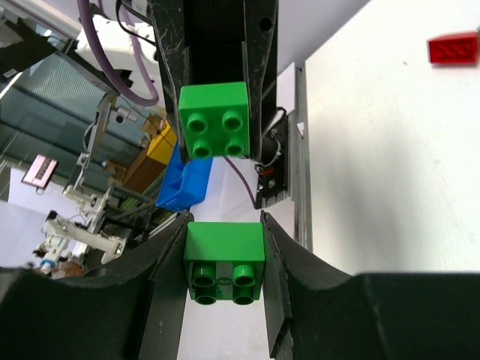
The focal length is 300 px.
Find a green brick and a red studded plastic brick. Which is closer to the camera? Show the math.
Green brick: at (223, 256), depth ~ 12.2 cm
Red studded plastic brick: at (452, 49), depth ~ 37.4 cm
Compare the depths: 12.2 < 37.4
Closer: green brick
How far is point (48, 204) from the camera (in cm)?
344.0
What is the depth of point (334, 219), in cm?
45.4
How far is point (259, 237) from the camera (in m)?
0.13
